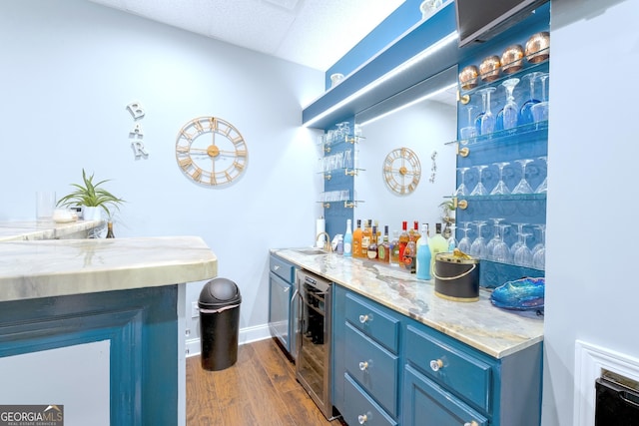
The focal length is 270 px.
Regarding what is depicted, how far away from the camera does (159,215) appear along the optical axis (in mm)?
2420

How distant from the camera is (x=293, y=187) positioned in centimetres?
299

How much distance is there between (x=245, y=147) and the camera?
8.97ft

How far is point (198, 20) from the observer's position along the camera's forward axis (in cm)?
234

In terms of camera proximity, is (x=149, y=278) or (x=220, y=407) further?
(x=220, y=407)

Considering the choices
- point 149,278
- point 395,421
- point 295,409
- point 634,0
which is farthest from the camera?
point 295,409

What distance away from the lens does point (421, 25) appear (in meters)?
1.54

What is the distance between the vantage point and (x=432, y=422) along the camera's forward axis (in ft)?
3.53

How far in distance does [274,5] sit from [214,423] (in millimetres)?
3012

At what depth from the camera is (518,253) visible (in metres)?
1.34

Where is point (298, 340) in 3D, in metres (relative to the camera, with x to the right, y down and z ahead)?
(-0.17, 1.00, 2.13)

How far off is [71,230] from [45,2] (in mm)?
1893

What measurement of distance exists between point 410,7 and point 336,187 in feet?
5.31

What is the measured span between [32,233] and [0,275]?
97cm

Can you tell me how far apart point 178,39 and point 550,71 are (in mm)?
2780

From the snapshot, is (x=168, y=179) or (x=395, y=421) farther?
(x=168, y=179)

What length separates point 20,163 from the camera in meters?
1.98

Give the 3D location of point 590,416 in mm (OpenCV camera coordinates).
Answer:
(841, 632, 847)

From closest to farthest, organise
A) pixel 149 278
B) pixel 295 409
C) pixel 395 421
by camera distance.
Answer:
pixel 149 278
pixel 395 421
pixel 295 409

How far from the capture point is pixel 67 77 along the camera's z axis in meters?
2.10

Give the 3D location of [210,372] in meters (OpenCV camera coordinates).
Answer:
(-0.91, 1.33, 2.28)

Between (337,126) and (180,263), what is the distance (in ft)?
8.45

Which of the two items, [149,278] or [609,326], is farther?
[609,326]
